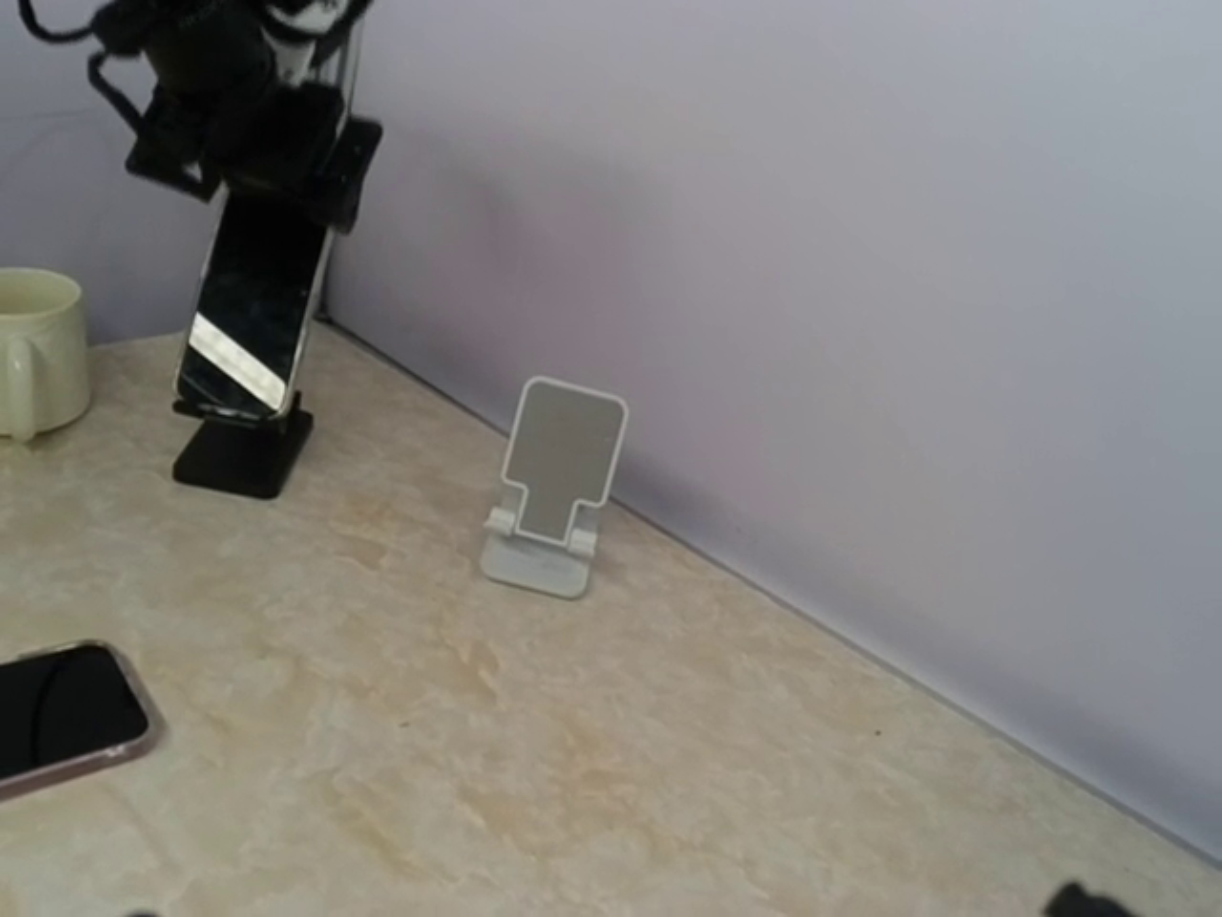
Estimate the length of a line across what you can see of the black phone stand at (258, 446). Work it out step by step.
Real size ≈ 7.7 cm
Opposite edges: (188, 446), (302, 446)
Size in pixels = 302 − 188 = 114 px
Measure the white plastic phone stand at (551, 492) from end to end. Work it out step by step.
Real size ≈ 12.4 cm
Opposite edges: (528, 587), (578, 386)
Size in pixels = √((578 − 528)² + (587 − 386)²) = 207 px
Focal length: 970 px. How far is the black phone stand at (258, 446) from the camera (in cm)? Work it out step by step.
Depth = focal length × real size / size in pixels = 970 × 7.7 / 114 = 65.5 cm
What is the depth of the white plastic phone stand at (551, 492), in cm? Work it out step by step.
Depth = focal length × real size / size in pixels = 970 × 12.4 / 207 = 58.1 cm
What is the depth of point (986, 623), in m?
0.581
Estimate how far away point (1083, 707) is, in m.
0.550
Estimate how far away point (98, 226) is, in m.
0.726
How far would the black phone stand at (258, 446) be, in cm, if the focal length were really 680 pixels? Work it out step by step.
Depth = focal length × real size / size in pixels = 680 × 7.7 / 114 = 45.9 cm
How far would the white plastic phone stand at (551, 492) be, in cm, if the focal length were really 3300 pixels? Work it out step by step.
Depth = focal length × real size / size in pixels = 3300 × 12.4 / 207 = 197.7 cm
